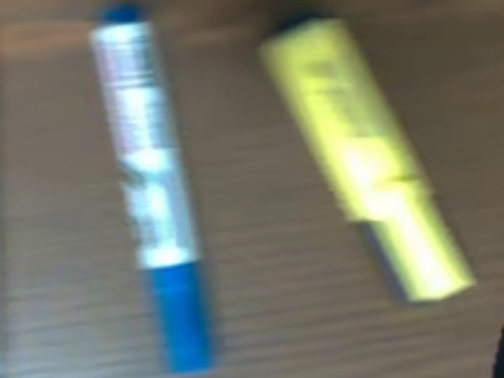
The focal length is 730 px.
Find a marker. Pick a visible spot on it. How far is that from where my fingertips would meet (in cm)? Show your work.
Where the fingertips would meet: at (145, 357), depth ~ 9.5 cm
Marker: at (124, 50), depth ~ 28.8 cm
Forward = object depth - fingertip depth = 28.8 - 9.5 = 19.3 cm
Right of the fingertips ~ -0.8 cm
Down from the fingertips ~ -5.0 cm
Total distance = sqrt(forward**2 + right**2 + down**2) = sqrt(19.3**2 + (-0.8)**2 + (-5.0)**2) = 20.0 cm
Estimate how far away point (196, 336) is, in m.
0.26
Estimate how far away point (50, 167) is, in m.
0.29
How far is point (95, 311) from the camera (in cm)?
27.8
